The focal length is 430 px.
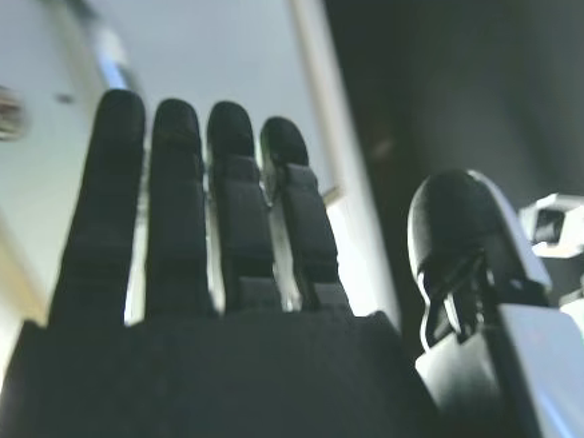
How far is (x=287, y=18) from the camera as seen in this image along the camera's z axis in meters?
0.369

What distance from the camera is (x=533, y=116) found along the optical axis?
65.8 cm

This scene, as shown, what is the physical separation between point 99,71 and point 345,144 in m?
0.590

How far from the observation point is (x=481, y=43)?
25.50 inches

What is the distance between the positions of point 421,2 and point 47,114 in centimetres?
61.9

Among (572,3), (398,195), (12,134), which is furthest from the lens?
(398,195)

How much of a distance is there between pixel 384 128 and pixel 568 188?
33.0cm

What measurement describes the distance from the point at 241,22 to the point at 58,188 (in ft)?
0.606

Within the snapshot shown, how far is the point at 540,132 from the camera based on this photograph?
66.3 centimetres

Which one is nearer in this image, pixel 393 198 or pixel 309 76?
pixel 309 76

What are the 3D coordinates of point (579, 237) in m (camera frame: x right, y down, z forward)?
(0.262, 0.015, 0.365)

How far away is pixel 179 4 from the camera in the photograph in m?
0.276

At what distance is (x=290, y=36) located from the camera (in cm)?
37.2

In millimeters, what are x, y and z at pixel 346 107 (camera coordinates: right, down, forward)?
(99, -198, 780)

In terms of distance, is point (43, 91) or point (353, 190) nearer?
point (43, 91)

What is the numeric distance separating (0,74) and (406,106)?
64.5 centimetres

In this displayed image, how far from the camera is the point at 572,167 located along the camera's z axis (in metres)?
0.665

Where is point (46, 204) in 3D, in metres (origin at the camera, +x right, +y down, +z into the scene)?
(-0.114, -0.006, 0.206)

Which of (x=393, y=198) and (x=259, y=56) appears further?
(x=393, y=198)

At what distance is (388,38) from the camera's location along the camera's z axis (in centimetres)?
70.7

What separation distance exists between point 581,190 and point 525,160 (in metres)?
0.107

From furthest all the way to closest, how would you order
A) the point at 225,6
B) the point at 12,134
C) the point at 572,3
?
1. the point at 572,3
2. the point at 225,6
3. the point at 12,134

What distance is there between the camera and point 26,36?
0.662ft
